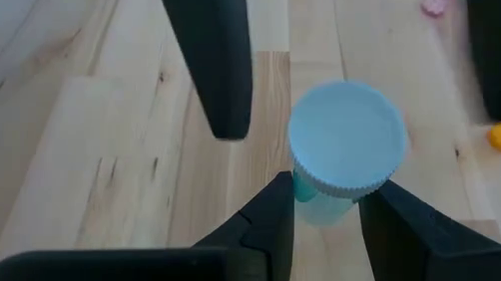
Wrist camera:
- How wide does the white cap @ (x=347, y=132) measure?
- approx. 3 centimeters
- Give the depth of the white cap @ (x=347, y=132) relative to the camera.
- approx. 7 centimeters
